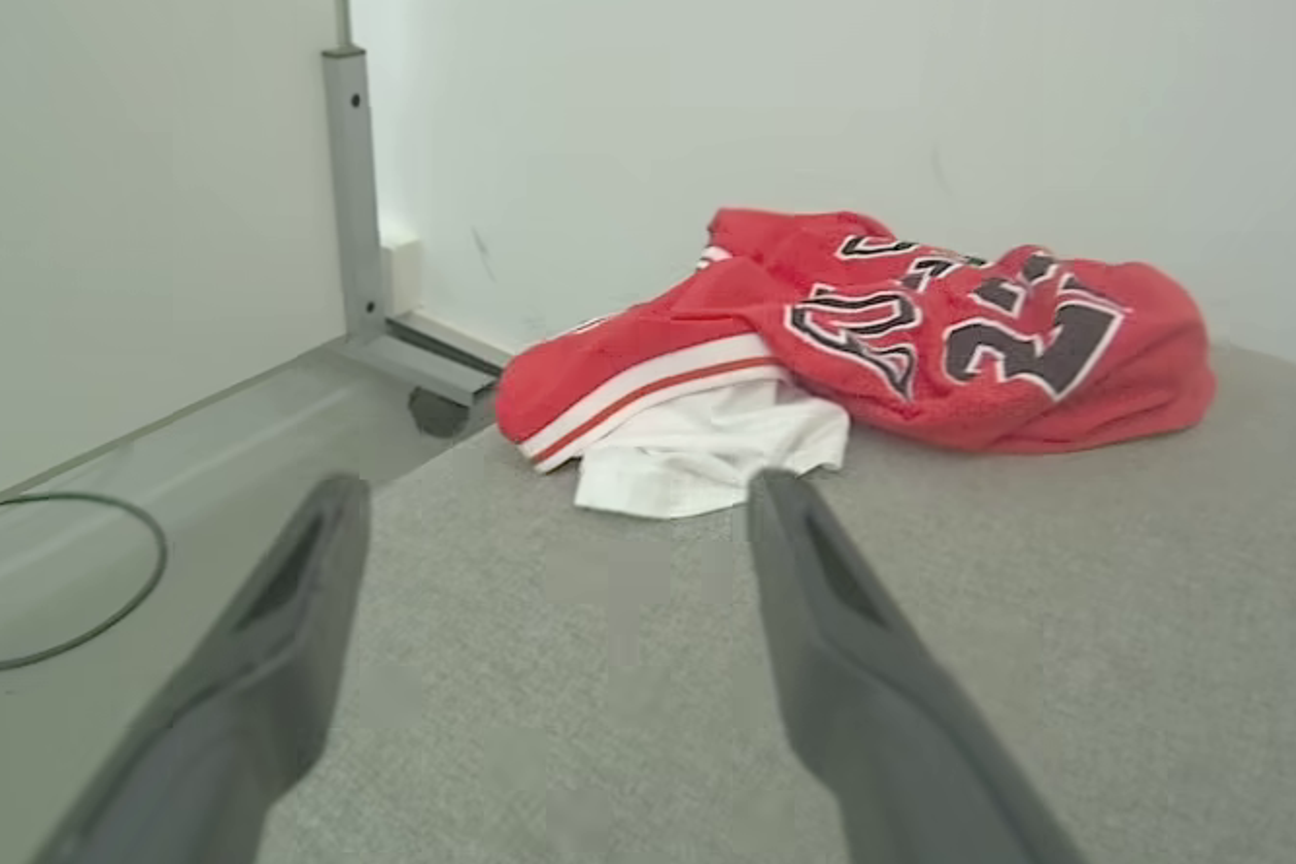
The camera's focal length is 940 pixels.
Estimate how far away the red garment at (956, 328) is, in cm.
36.0
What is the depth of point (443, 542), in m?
0.330
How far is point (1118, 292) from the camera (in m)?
0.378
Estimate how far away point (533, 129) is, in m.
0.870
